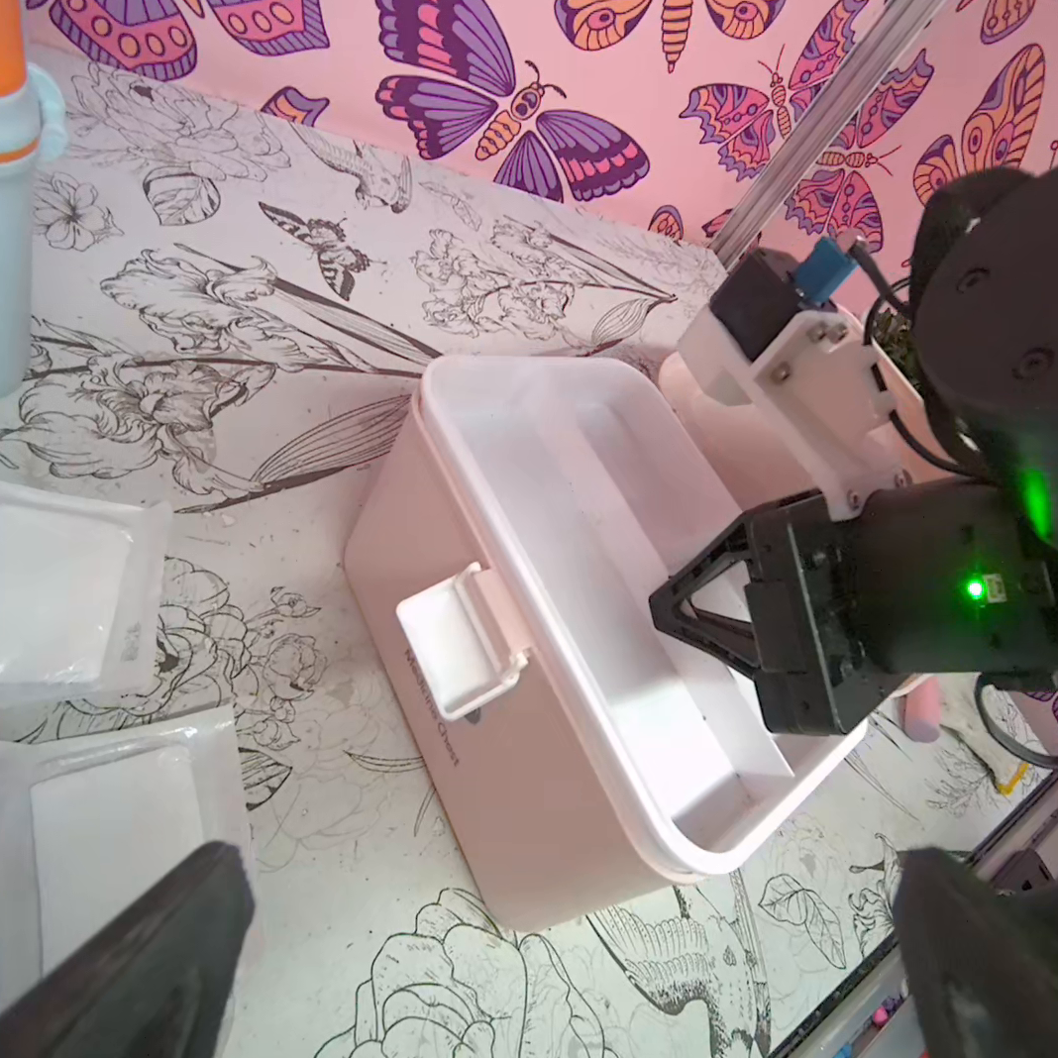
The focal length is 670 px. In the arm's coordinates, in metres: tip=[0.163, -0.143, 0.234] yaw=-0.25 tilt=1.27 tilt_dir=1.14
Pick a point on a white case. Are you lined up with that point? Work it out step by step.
White case: pixel (500, 807)
Going straight down, the gripper lands at: (249, 1054)
Gap right in the picture ≈ 0.067 m
Gap up in the picture ≈ 0.078 m
Picture right, in the arm's axes = (cos(yaw), sin(yaw)) = (cos(-0.25), sin(-0.25)) = (0.969, -0.247)
Picture up, in the arm's axes = (-sin(yaw), cos(yaw)) = (0.247, 0.969)
Move = gap right * picture right + gap up * picture up = 0.067 * (0.969, -0.247) + 0.078 * (0.247, 0.969) = (0.084, 0.059) m
New position = tip + move = (0.163, -0.143) + (0.084, 0.059) = (0.247, -0.084) m
Length of the move = sqrt(0.084^2 + 0.059^2) = 0.103 m
Lined up (within 0.02 m)? 0.103 >= 0.02, so no
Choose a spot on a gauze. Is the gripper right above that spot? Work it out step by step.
Gauze: pixel (35, 604)
Going straight down, the gripper lands at: (249, 1054)
Gap right in the picture ≈ -0.128 m
Gap up in the picture ≈ 0.131 m
Picture right, in the arm's axes = (cos(yaw), sin(yaw)) = (cos(-0.25), sin(-0.25)) = (0.969, -0.247)
Picture up, in the arm's axes = (-sin(yaw), cos(yaw)) = (0.247, 0.969)
Move = gap right * picture right + gap up * picture up = -0.128 * (0.969, -0.247) + 0.131 * (0.247, 0.969) = (-0.092, 0.159) m
New position = tip + move = (0.163, -0.143) + (-0.092, 0.159) = (0.071, 0.016) m
Length of the move = sqrt((-0.092)^2 + 0.159^2) = 0.184 m
Lined up (within 0.02 m)? 0.184 >= 0.02, so no
